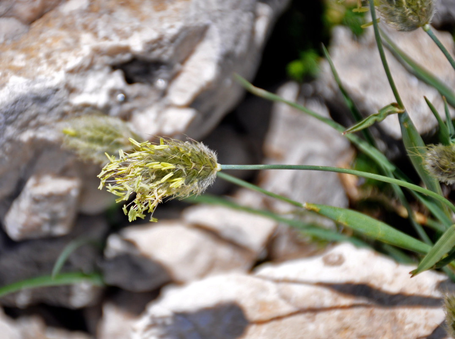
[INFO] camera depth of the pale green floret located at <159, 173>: 7.9 cm
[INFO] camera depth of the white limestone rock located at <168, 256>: 13.0 cm
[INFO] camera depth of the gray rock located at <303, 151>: 13.8 cm
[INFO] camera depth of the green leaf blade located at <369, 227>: 8.2 cm
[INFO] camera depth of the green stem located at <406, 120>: 8.3 cm
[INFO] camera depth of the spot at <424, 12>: 8.2 cm
